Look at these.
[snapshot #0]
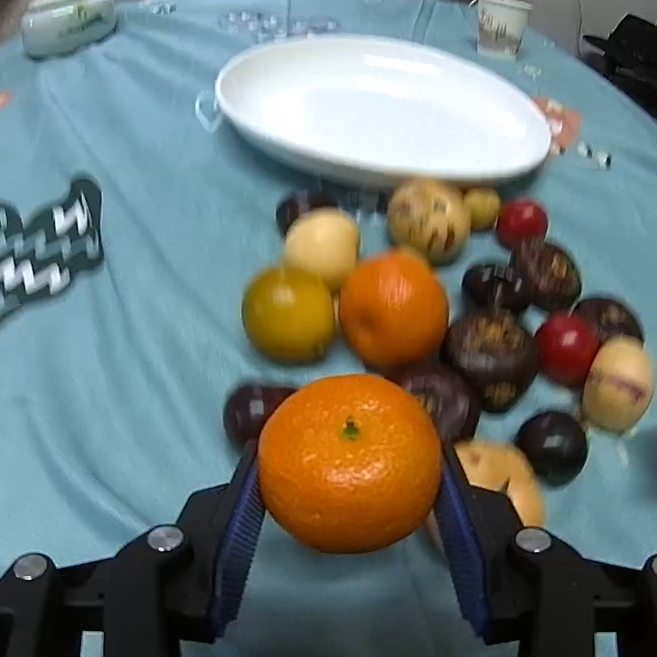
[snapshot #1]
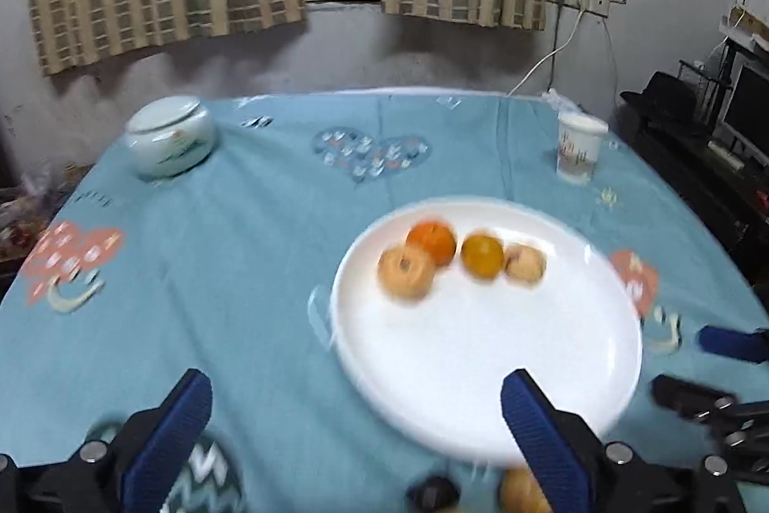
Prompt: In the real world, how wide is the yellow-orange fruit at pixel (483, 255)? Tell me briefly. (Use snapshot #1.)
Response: 3.8 cm wide.

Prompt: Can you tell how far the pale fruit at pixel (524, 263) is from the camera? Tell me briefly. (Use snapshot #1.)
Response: It's roughly 31.3 cm from the lens.

